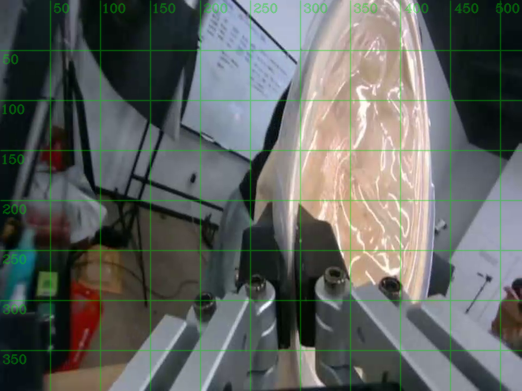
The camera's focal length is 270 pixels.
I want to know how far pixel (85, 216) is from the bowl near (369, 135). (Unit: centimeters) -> approx. 129.2 centimetres
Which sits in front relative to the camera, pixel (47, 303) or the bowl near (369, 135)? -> the bowl near (369, 135)
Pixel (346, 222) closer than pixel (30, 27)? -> yes
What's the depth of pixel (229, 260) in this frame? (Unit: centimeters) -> approx. 101.3 centimetres
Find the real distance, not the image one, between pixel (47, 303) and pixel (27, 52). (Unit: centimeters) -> approx. 47.0 centimetres
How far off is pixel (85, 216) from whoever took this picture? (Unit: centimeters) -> approx. 115.5 centimetres
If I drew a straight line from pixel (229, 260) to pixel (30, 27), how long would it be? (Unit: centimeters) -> approx. 73.9 centimetres
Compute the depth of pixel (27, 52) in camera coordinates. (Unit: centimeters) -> approx. 47.5 centimetres
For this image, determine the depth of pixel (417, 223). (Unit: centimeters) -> approx. 19.6 centimetres
